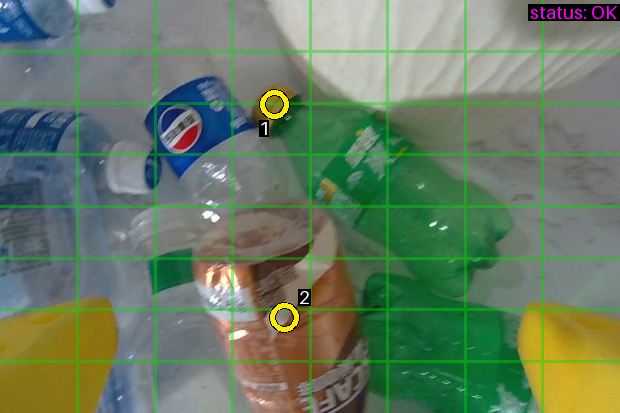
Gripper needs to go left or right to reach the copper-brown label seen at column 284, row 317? left
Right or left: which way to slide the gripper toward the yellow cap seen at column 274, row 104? left
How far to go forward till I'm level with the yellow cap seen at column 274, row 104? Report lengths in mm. about 172 mm
